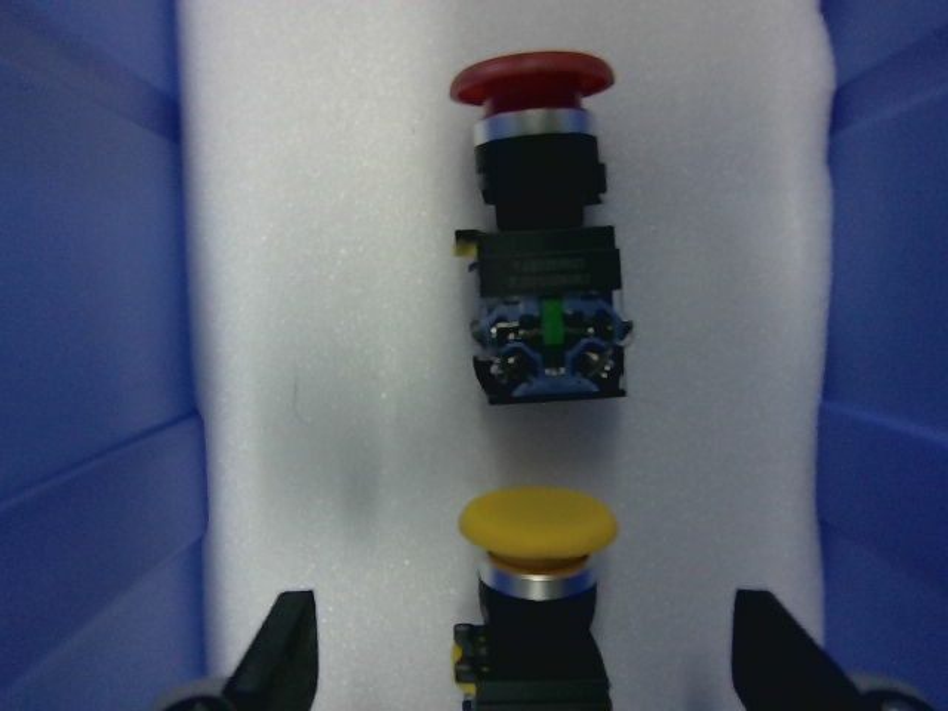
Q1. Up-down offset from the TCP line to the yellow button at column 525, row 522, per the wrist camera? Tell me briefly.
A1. Move 1.5 cm up.

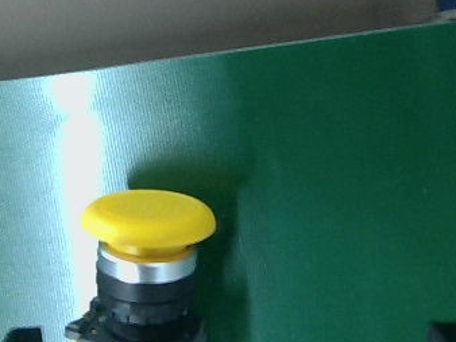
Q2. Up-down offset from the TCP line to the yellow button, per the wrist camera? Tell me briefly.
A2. Move 2.5 cm up.

